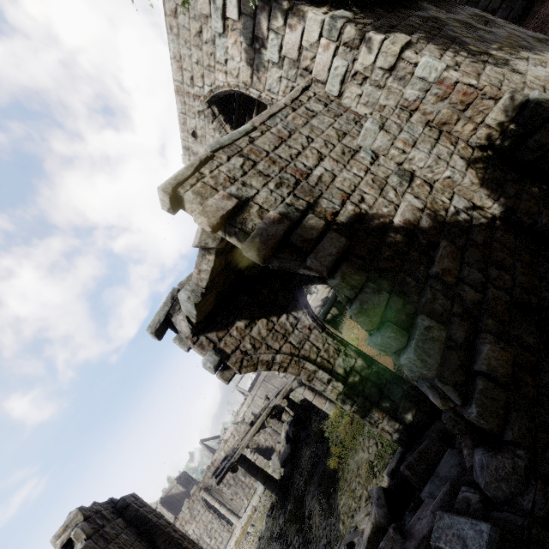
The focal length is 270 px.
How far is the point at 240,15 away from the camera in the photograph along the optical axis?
644 cm

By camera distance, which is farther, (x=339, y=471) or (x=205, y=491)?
(x=205, y=491)

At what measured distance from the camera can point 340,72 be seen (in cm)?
609

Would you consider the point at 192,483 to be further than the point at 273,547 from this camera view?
Yes

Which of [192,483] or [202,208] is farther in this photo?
[192,483]

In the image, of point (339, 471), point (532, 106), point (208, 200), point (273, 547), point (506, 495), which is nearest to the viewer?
point (506, 495)

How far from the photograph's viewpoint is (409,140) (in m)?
5.38

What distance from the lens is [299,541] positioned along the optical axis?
31.5ft

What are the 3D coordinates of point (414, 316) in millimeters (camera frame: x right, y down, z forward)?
(1885, 559, 3689)

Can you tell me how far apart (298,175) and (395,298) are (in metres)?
2.64

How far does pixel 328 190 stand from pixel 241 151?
5.59ft

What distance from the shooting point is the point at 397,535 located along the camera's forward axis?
12.8ft

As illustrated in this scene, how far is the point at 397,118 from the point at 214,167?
399cm

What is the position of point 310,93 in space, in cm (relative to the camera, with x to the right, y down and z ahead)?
(86, -429, 650)

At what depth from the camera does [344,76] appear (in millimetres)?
6129

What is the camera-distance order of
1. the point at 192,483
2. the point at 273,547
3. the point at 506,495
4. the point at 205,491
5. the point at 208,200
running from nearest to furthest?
the point at 506,495 → the point at 208,200 → the point at 273,547 → the point at 205,491 → the point at 192,483

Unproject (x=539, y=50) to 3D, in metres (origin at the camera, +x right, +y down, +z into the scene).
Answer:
(6.74, -5.71, 6.99)

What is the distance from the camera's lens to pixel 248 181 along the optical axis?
14.9 ft

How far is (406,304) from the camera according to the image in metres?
3.77

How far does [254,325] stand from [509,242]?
5.25 m

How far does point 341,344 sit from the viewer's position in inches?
262

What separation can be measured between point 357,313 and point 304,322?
3533 mm

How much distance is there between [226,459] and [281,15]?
14.8 metres
